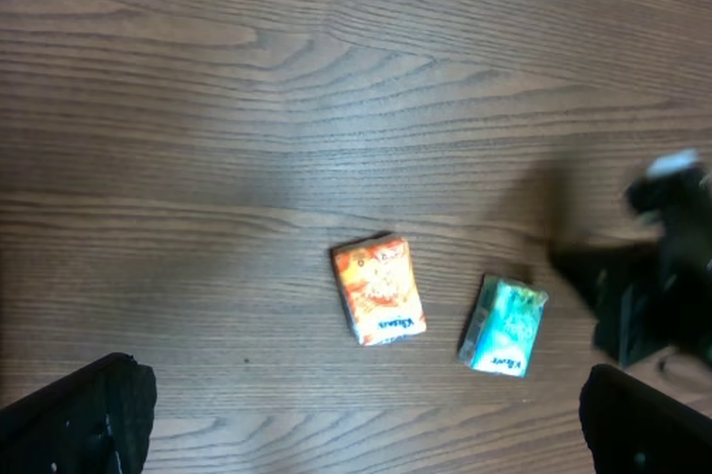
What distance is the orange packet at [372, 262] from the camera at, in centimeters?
The orange packet at [372, 262] sits about 32.5 cm away.

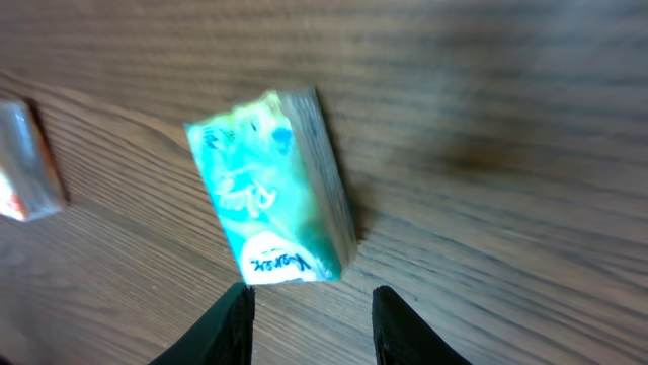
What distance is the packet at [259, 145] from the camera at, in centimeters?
The packet at [259, 145] sits about 11.7 cm away.

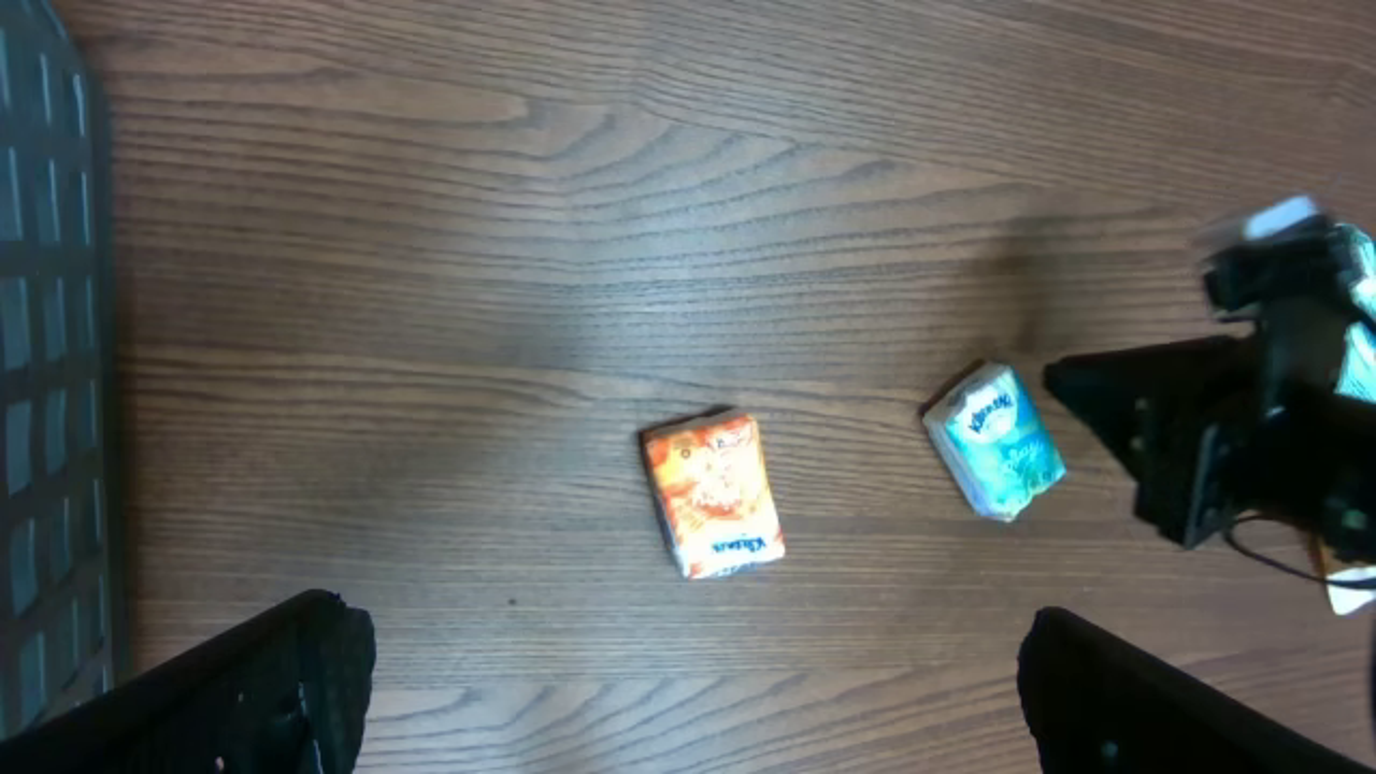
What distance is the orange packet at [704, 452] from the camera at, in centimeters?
The orange packet at [704, 452] sits about 32.5 cm away.

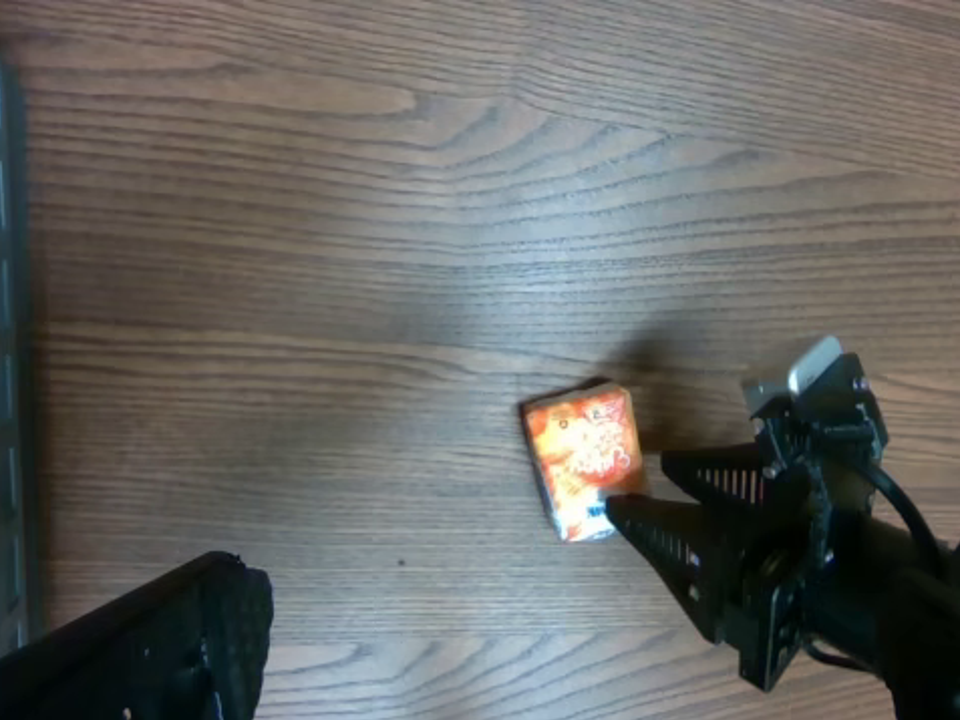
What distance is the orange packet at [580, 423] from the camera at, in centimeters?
The orange packet at [580, 423] sits about 32.5 cm away.

